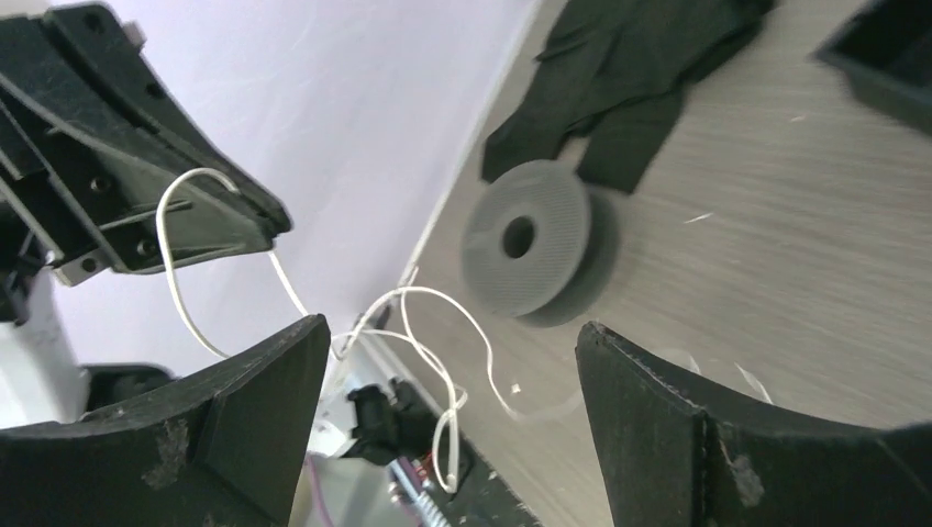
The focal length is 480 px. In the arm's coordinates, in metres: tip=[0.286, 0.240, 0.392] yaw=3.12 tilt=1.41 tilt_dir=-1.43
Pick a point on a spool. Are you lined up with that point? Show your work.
Spool: pixel (542, 240)
Going straight down, the gripper lands at: (777, 437)
Offset right in the picture: about -0.165 m
Offset up in the picture: about 0.226 m
Picture right, in the arm's axes = (cos(yaw), sin(yaw)) = (cos(3.12), sin(3.12)) = (-1.000, 0.022)
Picture up, in the arm's axes = (-sin(yaw), cos(yaw)) = (-0.022, -1.000)
Move = offset right * picture right + offset up * picture up = -0.165 * (-1.000, 0.022) + 0.226 * (-0.022, -1.000) = (0.160, -0.230) m
New position = tip + move = (0.286, 0.240) + (0.160, -0.230) = (0.446, 0.010) m
Distance to move = sqrt(0.160^2 + (-0.230)^2) = 0.280 m
Lined up (within 0.02 m)? 0.280 >= 0.02, so no
